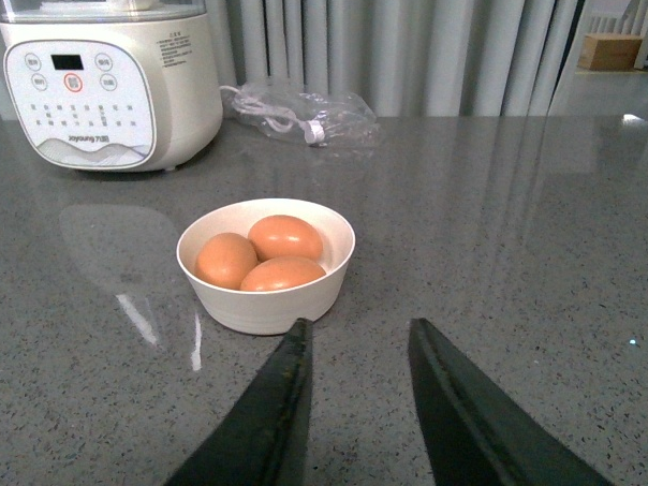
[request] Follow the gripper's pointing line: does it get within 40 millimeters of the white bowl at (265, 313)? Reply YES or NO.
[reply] NO
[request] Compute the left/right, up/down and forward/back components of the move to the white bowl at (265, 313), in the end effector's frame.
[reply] left: 39 millimeters, then down: 96 millimeters, then forward: 117 millimeters
